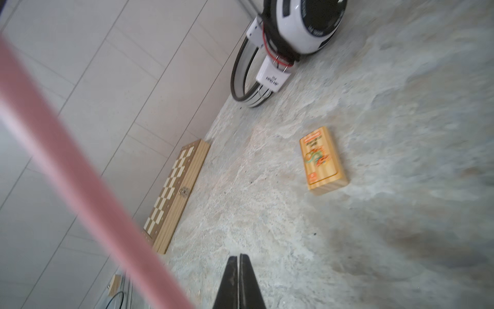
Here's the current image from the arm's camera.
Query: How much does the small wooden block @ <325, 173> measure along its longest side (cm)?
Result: 6 cm
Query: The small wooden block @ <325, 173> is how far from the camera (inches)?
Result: 6 in
